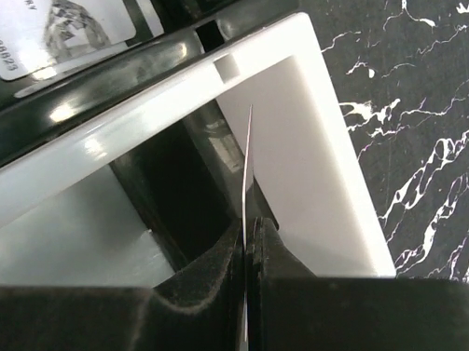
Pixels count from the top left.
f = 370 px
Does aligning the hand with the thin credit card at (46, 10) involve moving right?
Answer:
nope
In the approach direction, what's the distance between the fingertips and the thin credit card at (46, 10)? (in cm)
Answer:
The thin credit card at (46, 10): 5.5 centimeters.
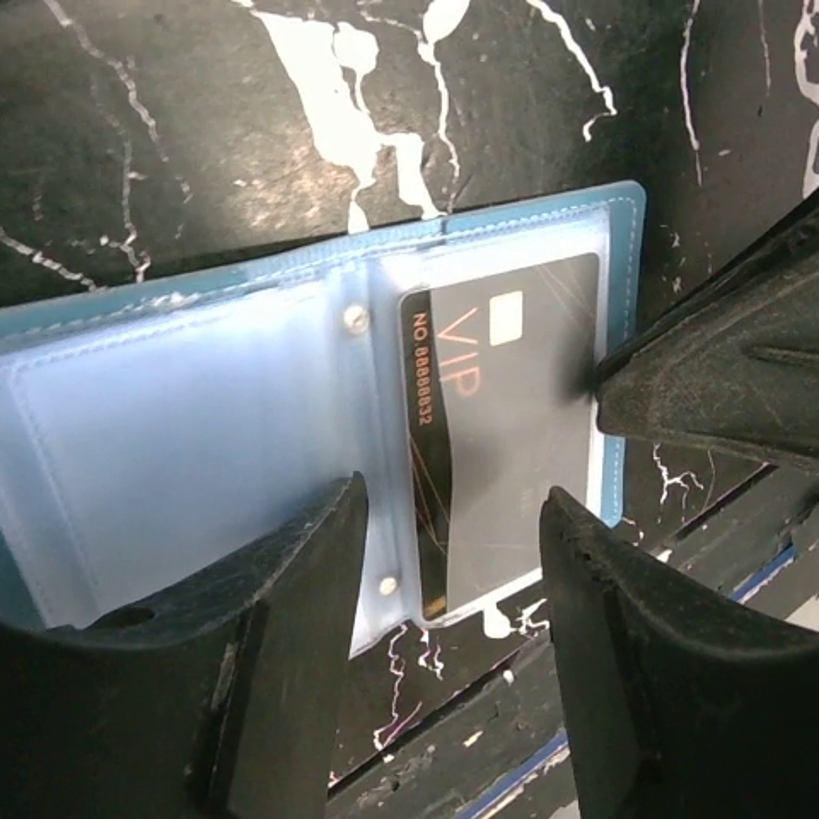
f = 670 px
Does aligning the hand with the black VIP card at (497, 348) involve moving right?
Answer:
yep
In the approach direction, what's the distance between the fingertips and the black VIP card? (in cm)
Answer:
The black VIP card: 2.7 centimeters.
